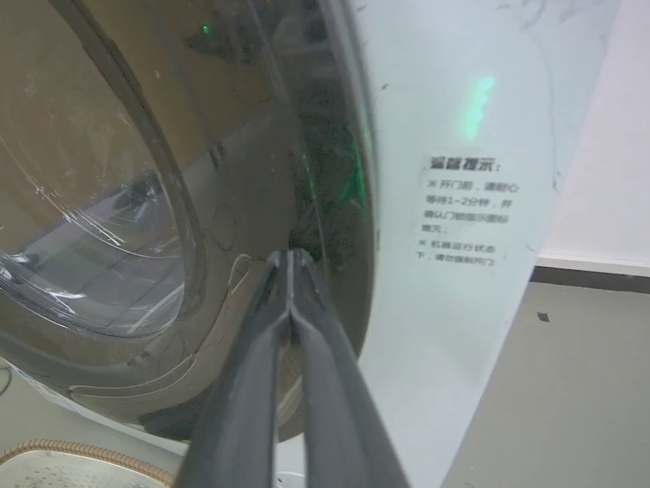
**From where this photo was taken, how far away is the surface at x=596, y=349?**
63.3 centimetres

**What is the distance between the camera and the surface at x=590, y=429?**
52.3 centimetres

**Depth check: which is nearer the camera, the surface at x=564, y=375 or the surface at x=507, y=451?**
The surface at x=507, y=451

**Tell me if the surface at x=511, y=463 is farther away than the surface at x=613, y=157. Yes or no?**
No

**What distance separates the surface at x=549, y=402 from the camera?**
55.7 centimetres

